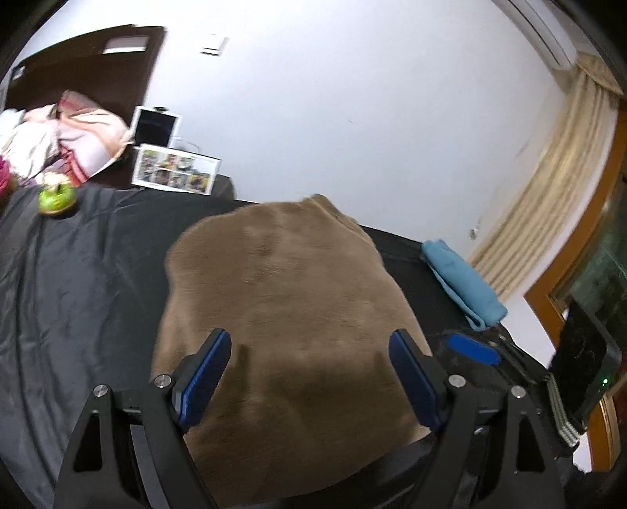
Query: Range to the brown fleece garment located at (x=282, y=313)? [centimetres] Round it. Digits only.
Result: 17
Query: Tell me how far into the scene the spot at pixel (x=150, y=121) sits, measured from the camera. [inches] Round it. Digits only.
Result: 24
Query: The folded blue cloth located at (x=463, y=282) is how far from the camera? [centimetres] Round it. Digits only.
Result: 51
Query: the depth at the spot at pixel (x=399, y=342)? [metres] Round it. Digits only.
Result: 0.10
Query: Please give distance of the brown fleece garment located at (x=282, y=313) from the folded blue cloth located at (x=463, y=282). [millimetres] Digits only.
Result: 525
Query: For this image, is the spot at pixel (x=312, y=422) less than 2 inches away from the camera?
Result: no
